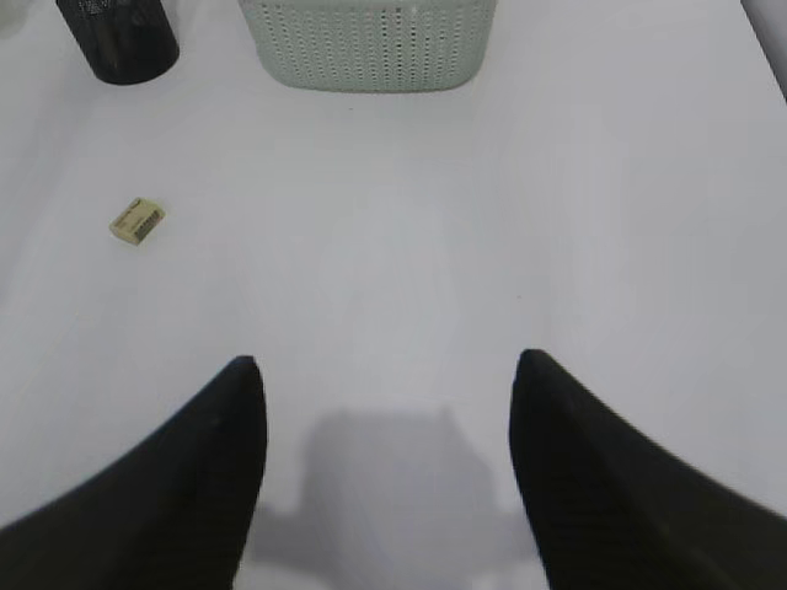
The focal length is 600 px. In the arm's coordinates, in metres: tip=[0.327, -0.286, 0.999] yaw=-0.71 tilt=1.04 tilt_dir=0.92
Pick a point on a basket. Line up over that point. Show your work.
Basket: at (370, 42)
Going straight down, the gripper lands at: (425, 578)
Error right in the image: about -0.024 m
Error up in the image: about 0.373 m
Image right, in the arm's axes = (cos(yaw), sin(yaw)) = (cos(-0.71), sin(-0.71)) = (0.758, -0.652)
Image up, in the arm's axes = (-sin(yaw), cos(yaw)) = (0.652, 0.758)
Move = error right * image right + error up * image up = -0.024 * (0.758, -0.652) + 0.373 * (0.652, 0.758) = (0.225, 0.298) m
New position = tip + move = (0.327, -0.286) + (0.225, 0.298) = (0.552, 0.012) m
Length of the move = sqrt(0.225^2 + 0.298^2) = 0.373 m
Lined up to begin with (within 0.02 m)? 0.373 >= 0.02, so no
